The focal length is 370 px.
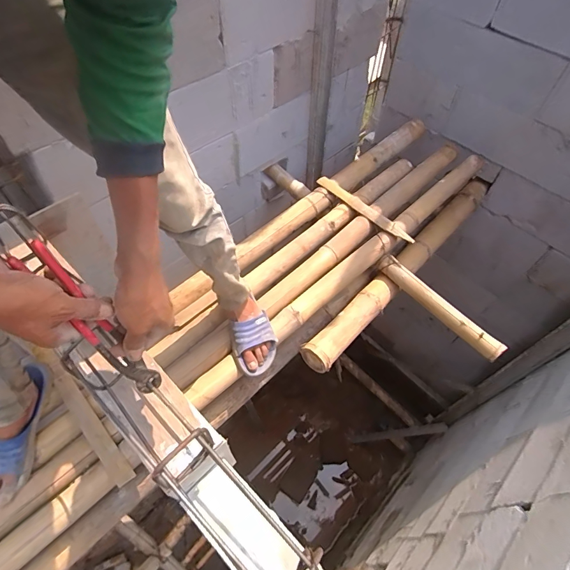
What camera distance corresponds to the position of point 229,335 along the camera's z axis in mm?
1030

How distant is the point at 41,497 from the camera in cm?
82.8

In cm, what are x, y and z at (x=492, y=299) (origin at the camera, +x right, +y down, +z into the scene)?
(102.2, 7.1, 182.0)

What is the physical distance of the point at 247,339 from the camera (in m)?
0.972

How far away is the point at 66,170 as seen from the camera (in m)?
0.895

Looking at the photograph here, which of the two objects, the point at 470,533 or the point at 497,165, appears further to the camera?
the point at 497,165

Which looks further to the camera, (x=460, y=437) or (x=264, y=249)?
(x=460, y=437)

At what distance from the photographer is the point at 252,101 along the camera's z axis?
47.40 inches

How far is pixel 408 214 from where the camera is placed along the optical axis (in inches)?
49.33

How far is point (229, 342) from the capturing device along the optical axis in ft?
3.348

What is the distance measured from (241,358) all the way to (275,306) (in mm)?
196

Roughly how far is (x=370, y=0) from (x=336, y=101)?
0.372m

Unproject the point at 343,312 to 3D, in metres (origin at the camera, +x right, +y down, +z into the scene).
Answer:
(0.189, 0.089, 1.184)

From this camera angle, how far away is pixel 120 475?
0.842 meters

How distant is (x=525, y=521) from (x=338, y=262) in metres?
0.780

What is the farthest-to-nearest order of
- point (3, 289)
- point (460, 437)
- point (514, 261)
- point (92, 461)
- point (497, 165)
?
1. point (460, 437)
2. point (514, 261)
3. point (497, 165)
4. point (92, 461)
5. point (3, 289)

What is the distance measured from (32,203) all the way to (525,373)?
1860 mm

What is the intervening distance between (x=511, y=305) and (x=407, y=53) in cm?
122.4

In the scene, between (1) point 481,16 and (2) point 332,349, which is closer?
(2) point 332,349

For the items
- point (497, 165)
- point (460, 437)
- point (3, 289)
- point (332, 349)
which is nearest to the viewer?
point (3, 289)

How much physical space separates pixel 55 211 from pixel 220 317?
1.609ft

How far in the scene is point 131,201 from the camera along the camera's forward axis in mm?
400

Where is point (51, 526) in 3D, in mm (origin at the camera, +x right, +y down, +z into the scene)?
(-510, 528, 806)
